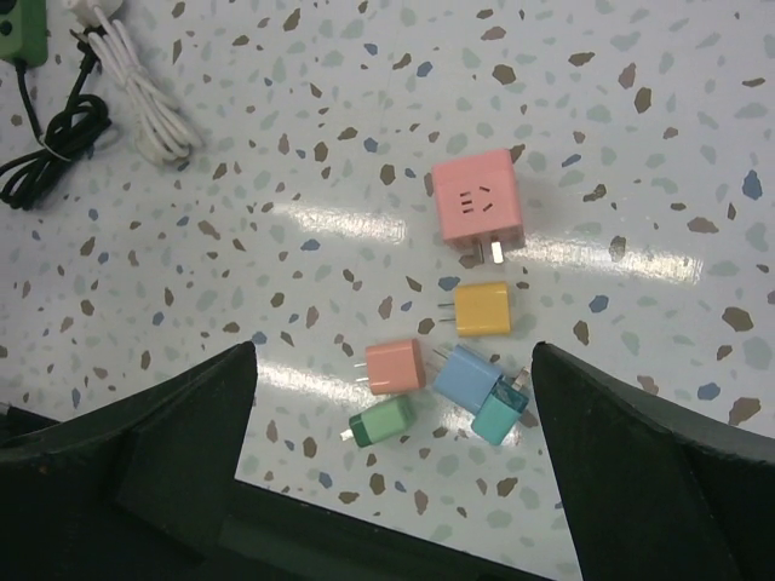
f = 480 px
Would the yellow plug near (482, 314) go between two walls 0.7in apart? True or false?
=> false
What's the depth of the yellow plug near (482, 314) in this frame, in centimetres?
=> It's 37.3cm away.
